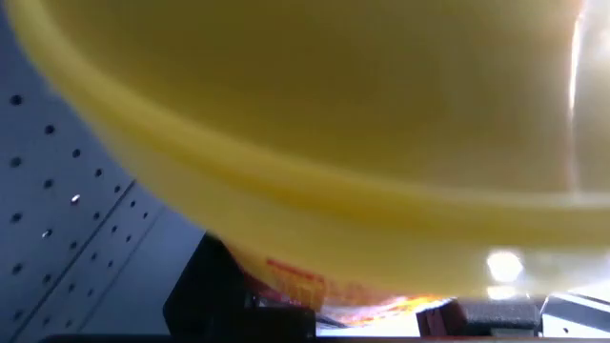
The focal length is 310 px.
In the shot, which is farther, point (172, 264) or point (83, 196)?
point (172, 264)

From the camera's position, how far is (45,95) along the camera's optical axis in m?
0.173

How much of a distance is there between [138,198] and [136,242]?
43mm

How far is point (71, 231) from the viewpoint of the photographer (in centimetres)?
21.2

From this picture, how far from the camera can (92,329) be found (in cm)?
25.0

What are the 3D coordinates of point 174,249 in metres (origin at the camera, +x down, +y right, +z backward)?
(0.066, -0.118, -0.283)

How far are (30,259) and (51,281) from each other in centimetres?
2.8

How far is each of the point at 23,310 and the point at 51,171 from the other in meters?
0.093

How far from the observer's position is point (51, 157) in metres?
0.186

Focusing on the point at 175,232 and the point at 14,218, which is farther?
the point at 175,232

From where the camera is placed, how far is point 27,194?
0.582 feet

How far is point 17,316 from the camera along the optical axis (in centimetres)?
19.7

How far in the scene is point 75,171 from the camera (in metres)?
0.203

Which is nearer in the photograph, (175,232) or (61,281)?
(61,281)

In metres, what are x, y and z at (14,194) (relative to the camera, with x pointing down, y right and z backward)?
(0.010, -0.160, -0.172)

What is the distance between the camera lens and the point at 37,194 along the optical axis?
0.183 meters

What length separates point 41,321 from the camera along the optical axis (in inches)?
8.37

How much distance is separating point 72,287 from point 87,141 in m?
0.112

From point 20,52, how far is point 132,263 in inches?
7.27

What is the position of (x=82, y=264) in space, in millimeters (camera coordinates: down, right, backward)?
(66, -165, -230)
